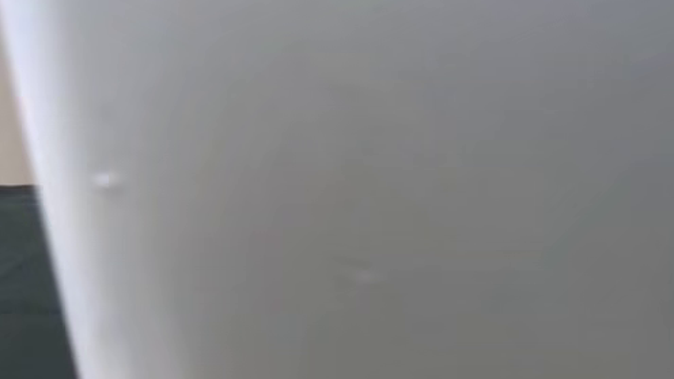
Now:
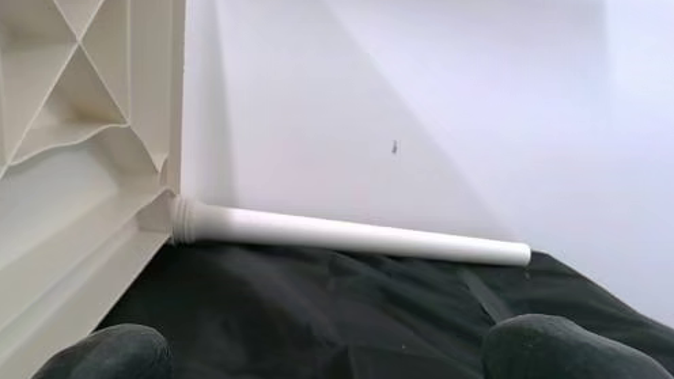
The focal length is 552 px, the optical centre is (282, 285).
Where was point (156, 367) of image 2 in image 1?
on the gripper
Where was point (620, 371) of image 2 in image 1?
on the gripper
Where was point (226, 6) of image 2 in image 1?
out of view
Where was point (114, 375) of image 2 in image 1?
on the gripper
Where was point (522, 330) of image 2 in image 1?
on the gripper
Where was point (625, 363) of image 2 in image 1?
on the gripper
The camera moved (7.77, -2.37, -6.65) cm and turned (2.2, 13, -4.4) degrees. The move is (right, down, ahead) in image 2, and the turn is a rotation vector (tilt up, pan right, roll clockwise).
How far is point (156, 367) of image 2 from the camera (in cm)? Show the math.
Match in image 1: it moves with the camera, so can't triangulate
Estimated depth ≈ 9.4 cm
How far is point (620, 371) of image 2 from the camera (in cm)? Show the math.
Match in image 1: it moves with the camera, so can't triangulate
Estimated depth ≈ 7.1 cm
